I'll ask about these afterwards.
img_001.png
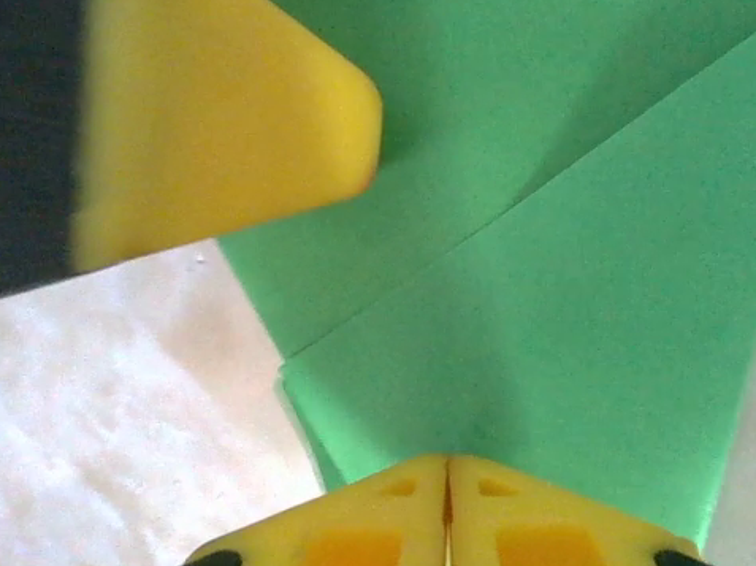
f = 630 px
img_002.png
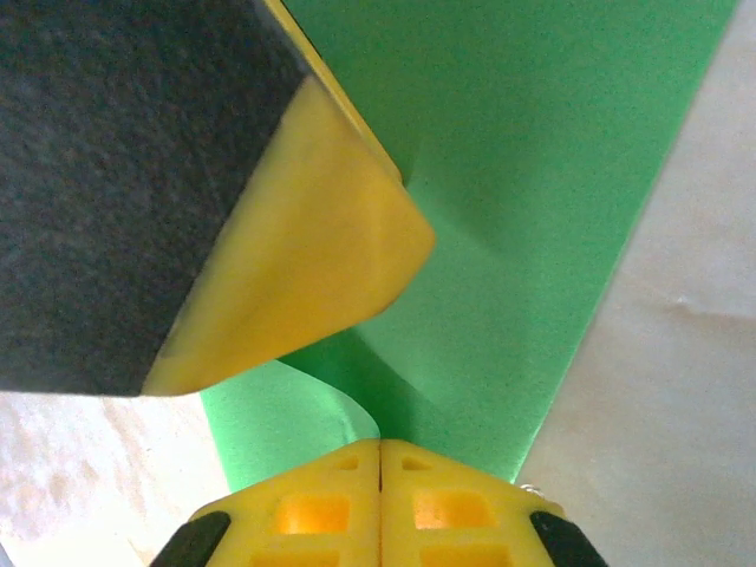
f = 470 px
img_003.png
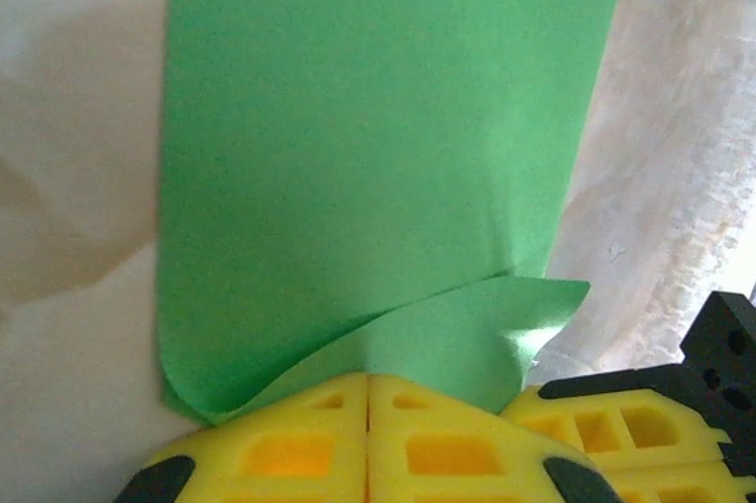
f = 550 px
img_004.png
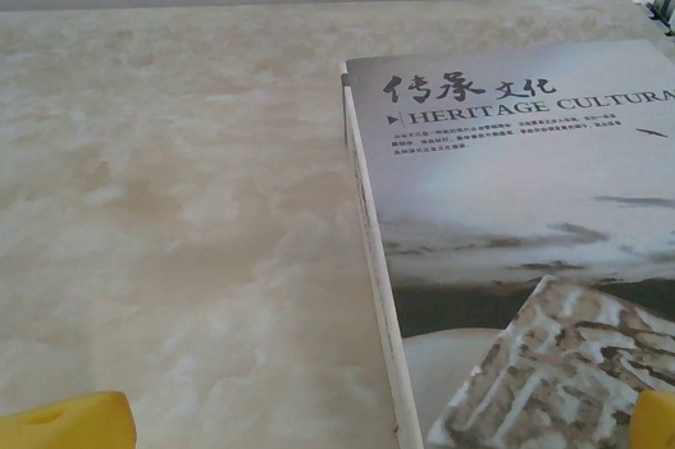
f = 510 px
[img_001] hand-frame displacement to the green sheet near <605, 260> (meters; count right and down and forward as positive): 0.022, -0.032, 0.012
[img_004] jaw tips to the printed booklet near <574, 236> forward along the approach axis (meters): 0.091
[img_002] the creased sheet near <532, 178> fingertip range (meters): 0.062
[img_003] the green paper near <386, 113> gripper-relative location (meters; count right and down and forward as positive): 0.002, -0.049, 0.006
